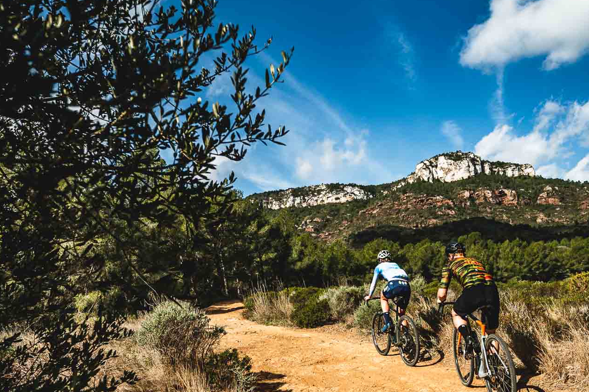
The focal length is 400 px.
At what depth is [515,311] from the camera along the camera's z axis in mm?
7612

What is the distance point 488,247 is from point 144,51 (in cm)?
4430

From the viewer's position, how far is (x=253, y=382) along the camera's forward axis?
21.1 feet

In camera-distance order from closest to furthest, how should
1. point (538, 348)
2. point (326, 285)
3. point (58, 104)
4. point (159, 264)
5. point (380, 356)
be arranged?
point (58, 104) < point (159, 264) < point (538, 348) < point (380, 356) < point (326, 285)

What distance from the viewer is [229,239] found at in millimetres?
2389

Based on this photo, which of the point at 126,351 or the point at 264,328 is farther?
the point at 264,328

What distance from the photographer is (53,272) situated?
7.88 feet

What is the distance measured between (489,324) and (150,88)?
544 cm

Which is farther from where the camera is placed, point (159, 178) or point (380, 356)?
point (380, 356)

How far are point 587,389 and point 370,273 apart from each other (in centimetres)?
2395

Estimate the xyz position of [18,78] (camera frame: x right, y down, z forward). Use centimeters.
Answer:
(-102, -42, 157)

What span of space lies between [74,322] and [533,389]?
601cm

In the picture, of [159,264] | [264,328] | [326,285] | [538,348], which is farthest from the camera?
[326,285]

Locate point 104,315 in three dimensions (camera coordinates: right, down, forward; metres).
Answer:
(-1.22, 0.80, 2.56)

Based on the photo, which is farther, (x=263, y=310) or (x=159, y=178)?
(x=263, y=310)

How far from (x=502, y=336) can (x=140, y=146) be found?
7.12m

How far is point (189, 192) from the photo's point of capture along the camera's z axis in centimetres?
205

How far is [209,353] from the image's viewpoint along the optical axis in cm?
685

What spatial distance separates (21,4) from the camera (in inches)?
70.4

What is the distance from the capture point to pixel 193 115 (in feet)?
6.96

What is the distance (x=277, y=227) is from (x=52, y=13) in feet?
92.5

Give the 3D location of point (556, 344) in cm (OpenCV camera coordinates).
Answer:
(426, 245, 601)

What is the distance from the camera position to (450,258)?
627 cm
